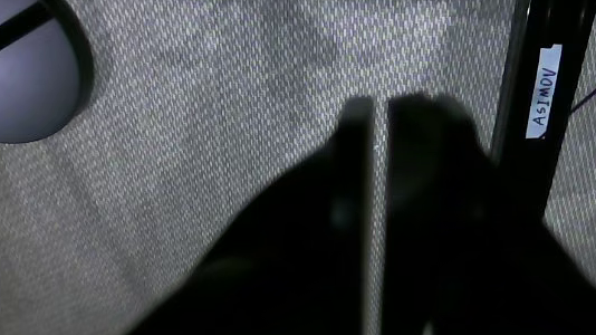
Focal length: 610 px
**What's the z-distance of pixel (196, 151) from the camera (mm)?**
692 millimeters.

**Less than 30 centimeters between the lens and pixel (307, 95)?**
No.

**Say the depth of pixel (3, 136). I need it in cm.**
70.3 centimeters.

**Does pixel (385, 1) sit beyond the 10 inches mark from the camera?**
Yes.

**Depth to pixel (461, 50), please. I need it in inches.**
22.1 inches.

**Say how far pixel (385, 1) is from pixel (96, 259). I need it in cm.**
49.6 centimeters.

